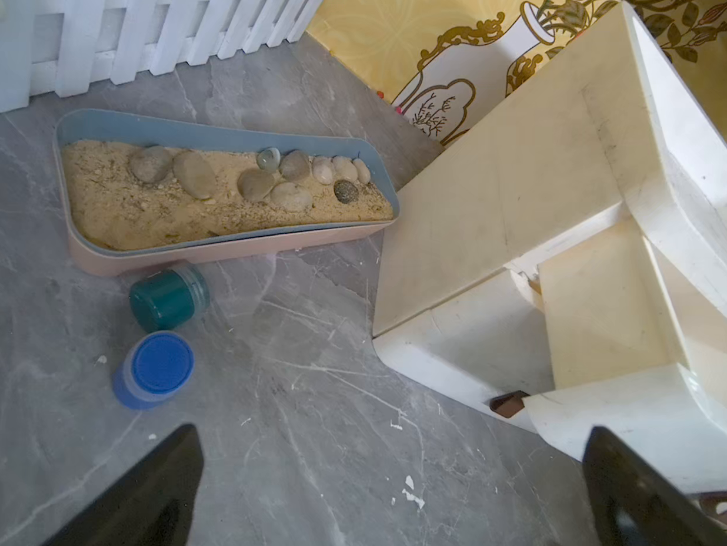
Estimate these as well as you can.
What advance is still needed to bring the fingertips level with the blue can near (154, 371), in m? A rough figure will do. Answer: ~0.09 m
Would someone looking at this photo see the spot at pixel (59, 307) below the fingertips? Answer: no
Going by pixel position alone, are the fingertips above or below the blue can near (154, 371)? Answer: below
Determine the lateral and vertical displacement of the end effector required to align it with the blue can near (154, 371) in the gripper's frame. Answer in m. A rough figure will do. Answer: 0.12 m to the left, then 0.07 m down
